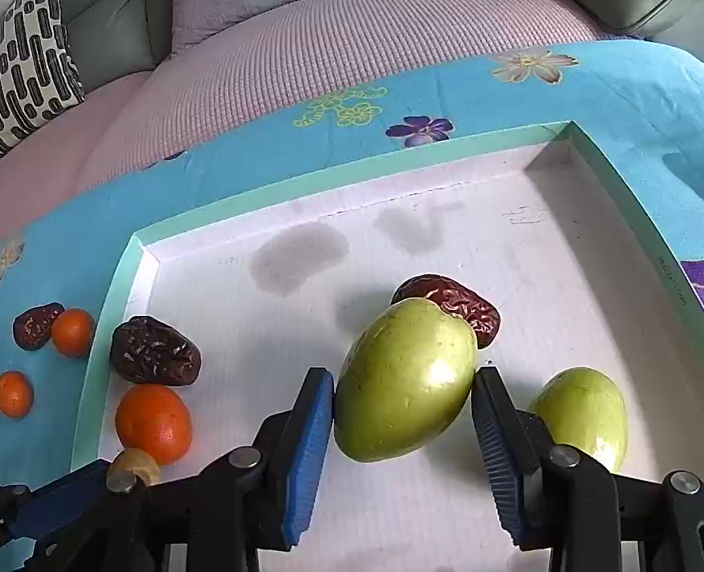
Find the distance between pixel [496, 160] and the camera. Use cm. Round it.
23 centimeters
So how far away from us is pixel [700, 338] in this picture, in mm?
125 millimeters
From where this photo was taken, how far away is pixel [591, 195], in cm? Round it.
20 centimeters
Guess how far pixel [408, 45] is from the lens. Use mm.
391 millimeters
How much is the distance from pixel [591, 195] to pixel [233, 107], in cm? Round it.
37 centimeters
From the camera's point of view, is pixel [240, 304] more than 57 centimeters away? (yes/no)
no
